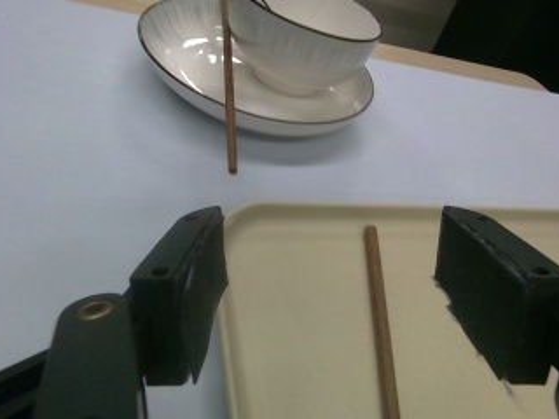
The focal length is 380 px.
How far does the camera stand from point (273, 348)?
0.165 metres

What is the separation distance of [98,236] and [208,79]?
0.500 feet

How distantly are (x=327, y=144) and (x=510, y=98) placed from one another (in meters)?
0.319

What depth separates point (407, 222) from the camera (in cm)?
24.5

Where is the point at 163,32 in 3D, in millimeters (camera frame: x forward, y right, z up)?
(292, -88, 135)

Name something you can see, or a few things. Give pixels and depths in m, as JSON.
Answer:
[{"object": "bowl", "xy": [306, 39], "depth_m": 0.239}, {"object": "tray chopstick", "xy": [379, 315], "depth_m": 0.188}]

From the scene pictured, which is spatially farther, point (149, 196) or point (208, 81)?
point (208, 81)

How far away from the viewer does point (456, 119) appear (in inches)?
14.74

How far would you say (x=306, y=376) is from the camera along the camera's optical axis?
0.161 meters

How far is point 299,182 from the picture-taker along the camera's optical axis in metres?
0.248

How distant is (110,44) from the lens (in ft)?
0.965

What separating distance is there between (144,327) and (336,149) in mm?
232

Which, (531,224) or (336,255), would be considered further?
(531,224)

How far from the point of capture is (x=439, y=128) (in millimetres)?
351

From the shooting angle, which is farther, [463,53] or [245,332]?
[463,53]

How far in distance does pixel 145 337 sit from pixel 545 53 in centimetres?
133.6

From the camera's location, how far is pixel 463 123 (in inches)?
14.71

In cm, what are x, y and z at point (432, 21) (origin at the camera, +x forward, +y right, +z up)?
(134.8, 55.6, 68.3)
